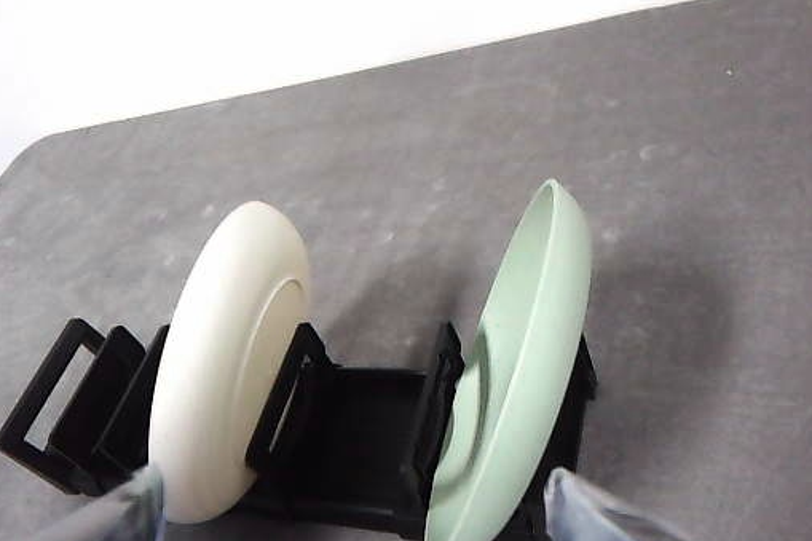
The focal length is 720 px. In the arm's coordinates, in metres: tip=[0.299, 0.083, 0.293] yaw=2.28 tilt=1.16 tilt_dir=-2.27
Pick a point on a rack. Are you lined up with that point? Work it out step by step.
Rack: at (346, 434)
Spot straight below the gripper: below the image
Offset right in the image ~ -0.105 m
Offset up in the image ~ 0.227 m
Image right, in the arm's axes = (cos(yaw), sin(yaw)) = (cos(2.28), sin(2.28)) = (-0.651, 0.759)
Image up, in the arm's axes = (-sin(yaw), cos(yaw)) = (-0.759, -0.651)
Move = offset right * image right + offset up * image up = -0.105 * (-0.651, 0.759) + 0.227 * (-0.759, -0.651) = (-0.104, -0.227) m
Goal = tip + move = (0.299, 0.083) + (-0.104, -0.227) = (0.195, -0.144) m
Distance to move = sqrt((-0.104)**2 + (-0.227)**2) = 0.250 m
Lined up (within 0.02 m)? 0.250 >= 0.02, so no
